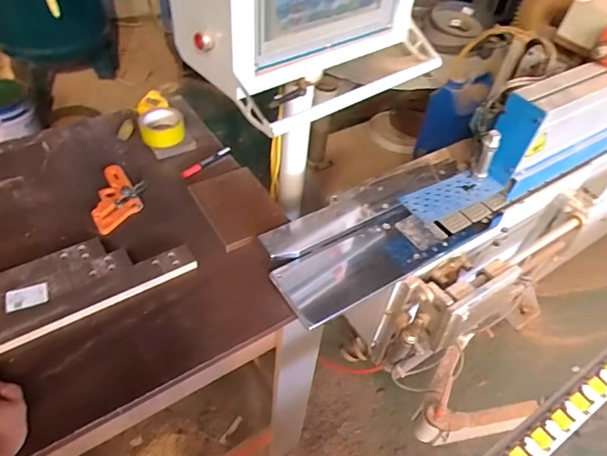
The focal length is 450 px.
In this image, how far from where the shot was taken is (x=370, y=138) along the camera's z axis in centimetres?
164.7

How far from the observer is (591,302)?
2.023 meters

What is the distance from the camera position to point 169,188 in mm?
969

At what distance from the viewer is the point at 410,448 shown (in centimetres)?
145.5

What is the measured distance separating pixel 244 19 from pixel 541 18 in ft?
3.758

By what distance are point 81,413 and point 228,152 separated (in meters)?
0.617

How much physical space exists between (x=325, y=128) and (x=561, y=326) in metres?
1.389

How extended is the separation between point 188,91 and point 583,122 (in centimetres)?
198.3

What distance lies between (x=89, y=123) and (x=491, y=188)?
0.954 m

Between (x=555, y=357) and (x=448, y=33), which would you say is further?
(x=555, y=357)

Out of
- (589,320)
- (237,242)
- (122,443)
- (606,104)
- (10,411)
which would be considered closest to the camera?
(10,411)

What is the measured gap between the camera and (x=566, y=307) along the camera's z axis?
6.559 ft

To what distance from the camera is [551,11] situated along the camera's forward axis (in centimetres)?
135.9

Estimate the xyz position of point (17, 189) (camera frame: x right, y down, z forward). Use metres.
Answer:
(-0.607, -0.082, 0.955)

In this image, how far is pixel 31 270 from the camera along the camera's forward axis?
2.552ft

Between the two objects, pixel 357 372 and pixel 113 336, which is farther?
pixel 357 372

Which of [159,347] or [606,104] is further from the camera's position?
[606,104]

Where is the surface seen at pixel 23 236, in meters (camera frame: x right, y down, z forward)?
(-0.534, 0.016, 0.857)

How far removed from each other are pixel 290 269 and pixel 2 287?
2.244ft

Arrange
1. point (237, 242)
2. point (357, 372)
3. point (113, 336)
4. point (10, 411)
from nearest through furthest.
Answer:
point (10, 411), point (113, 336), point (237, 242), point (357, 372)

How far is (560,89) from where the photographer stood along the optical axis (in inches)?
32.81

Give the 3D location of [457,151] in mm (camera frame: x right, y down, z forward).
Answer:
(372, -183, 1083)

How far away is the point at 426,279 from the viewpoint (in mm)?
944
